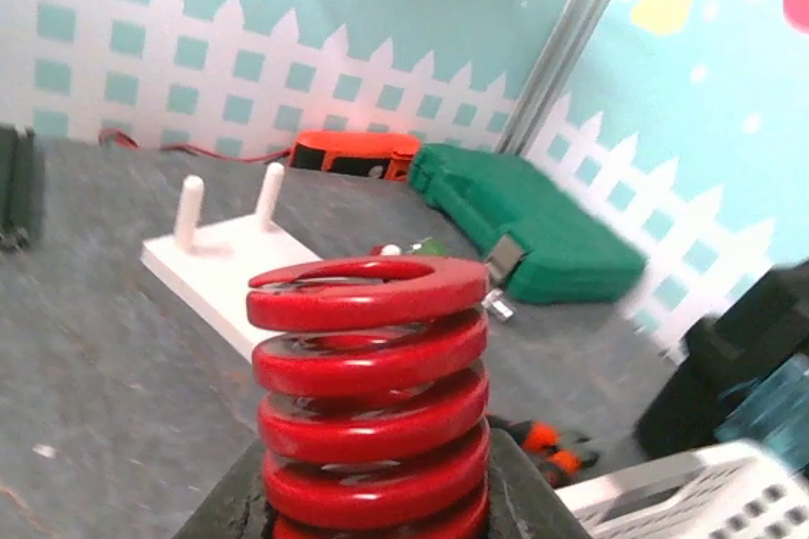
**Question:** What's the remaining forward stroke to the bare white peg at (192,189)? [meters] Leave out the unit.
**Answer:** 0.285

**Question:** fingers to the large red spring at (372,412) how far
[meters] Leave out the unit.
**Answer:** 0.031

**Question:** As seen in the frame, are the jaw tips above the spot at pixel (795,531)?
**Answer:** yes

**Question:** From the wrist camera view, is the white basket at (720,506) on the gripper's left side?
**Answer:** no

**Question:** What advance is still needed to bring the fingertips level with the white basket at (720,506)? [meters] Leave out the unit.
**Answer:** 0.175

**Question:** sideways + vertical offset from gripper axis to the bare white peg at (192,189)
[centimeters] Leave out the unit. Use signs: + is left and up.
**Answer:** [12.1, -4.8]

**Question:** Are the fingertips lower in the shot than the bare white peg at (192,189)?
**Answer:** yes

